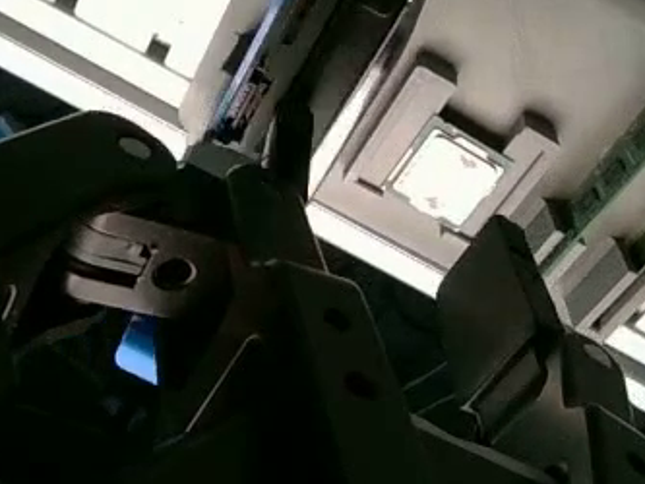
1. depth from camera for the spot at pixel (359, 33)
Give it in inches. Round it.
5 inches.
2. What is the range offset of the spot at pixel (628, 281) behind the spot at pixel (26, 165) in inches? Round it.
8 inches.
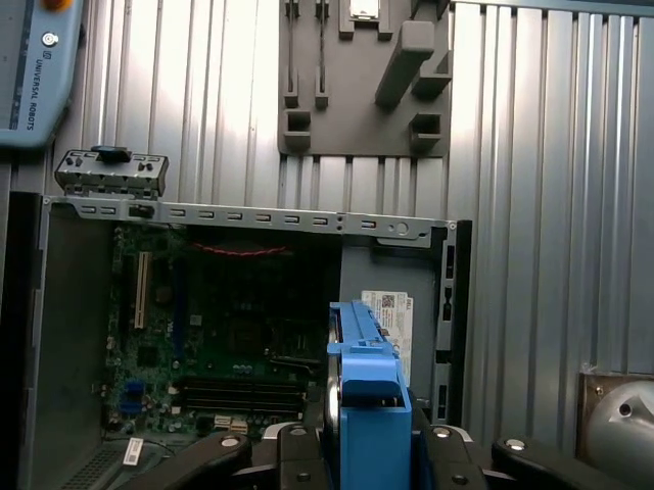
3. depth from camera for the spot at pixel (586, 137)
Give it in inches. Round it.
20 inches.
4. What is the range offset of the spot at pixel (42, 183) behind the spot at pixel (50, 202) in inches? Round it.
6 inches.
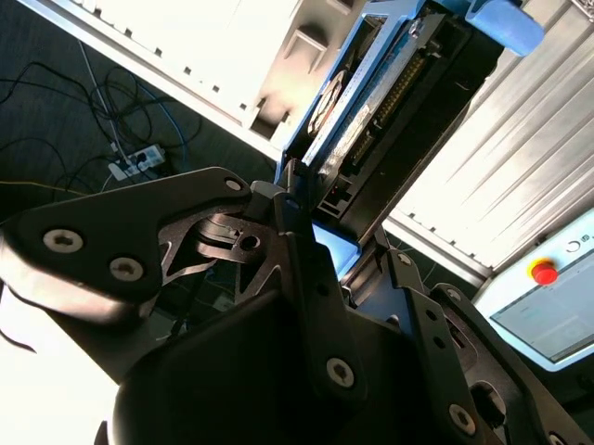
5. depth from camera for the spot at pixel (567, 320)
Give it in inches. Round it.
22 inches.
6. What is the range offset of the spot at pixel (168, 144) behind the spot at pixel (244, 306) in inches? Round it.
52 inches.
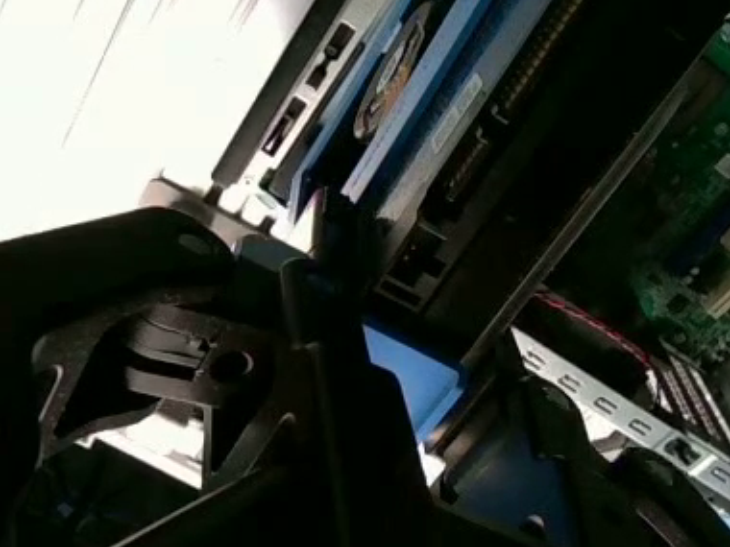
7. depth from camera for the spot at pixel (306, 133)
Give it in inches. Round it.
12 inches.
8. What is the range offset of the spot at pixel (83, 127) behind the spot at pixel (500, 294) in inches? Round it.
14 inches.
